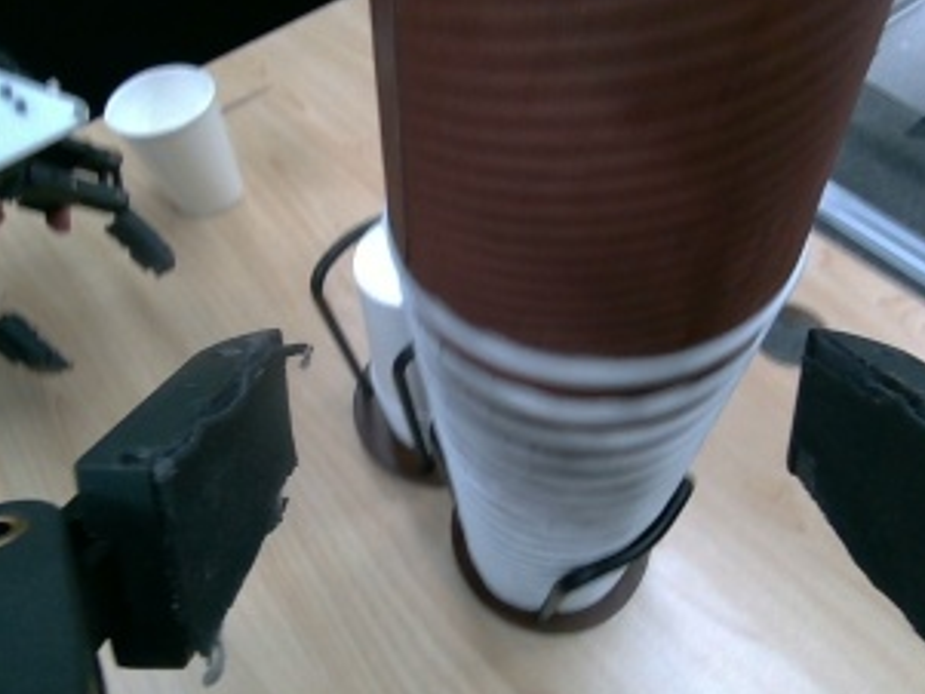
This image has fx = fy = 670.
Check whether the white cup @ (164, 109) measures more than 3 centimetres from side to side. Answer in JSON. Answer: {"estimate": true}
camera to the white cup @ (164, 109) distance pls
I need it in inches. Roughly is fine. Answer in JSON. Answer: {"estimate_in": 19}
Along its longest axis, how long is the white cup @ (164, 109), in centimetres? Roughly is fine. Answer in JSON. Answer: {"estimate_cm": 11}
